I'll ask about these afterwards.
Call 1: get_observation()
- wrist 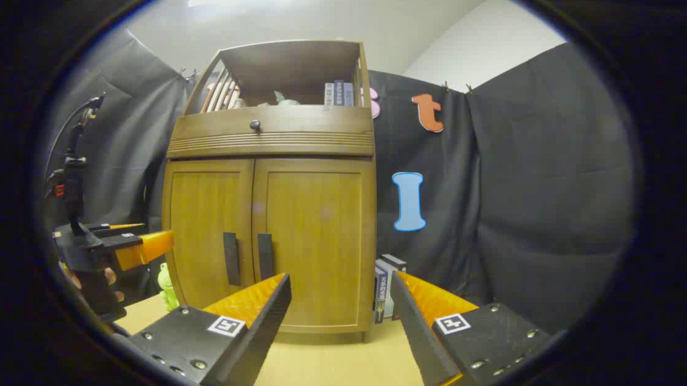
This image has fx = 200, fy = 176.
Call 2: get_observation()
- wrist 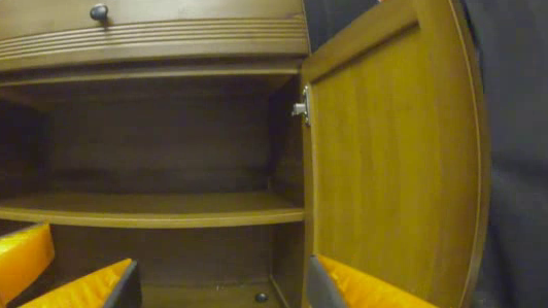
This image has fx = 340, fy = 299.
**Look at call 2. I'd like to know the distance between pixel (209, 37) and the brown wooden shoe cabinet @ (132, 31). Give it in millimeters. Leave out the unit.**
112

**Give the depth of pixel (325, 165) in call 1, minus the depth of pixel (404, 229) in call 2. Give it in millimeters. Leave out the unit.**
203

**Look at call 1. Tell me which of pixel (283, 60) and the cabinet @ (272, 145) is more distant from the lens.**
pixel (283, 60)

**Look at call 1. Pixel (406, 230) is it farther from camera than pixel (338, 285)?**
yes

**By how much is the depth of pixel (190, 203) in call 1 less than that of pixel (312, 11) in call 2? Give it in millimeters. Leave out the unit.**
500

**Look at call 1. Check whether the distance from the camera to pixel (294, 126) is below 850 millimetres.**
yes

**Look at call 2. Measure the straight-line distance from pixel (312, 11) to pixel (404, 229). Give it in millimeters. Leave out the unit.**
836

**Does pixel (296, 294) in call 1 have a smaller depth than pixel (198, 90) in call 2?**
yes

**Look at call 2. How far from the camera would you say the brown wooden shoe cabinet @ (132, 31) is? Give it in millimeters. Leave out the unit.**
400

